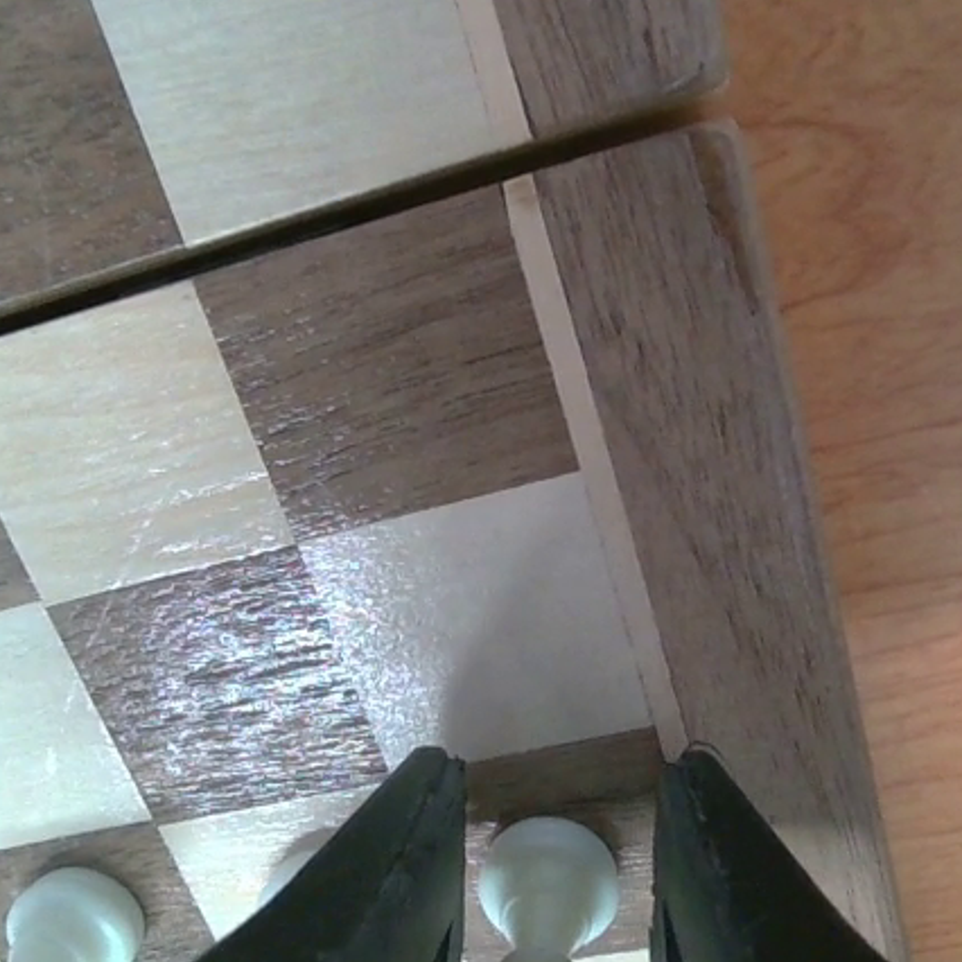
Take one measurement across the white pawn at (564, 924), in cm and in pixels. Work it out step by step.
Physical span ~ 1.3 cm
Opposite edges: (493, 924), (608, 924)
Span in the image = 608 - 493 = 115 px
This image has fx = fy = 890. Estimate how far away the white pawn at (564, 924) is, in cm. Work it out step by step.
Depth = focal length * physical span / span in the image = 890 * 1.3 / 115 = 10.1 cm
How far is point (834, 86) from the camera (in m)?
0.097
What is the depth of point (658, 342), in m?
0.082
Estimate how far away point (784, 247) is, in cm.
10.3
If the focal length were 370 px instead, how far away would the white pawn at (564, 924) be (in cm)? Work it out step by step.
Depth = focal length * physical span / span in the image = 370 * 1.3 / 115 = 4.2 cm
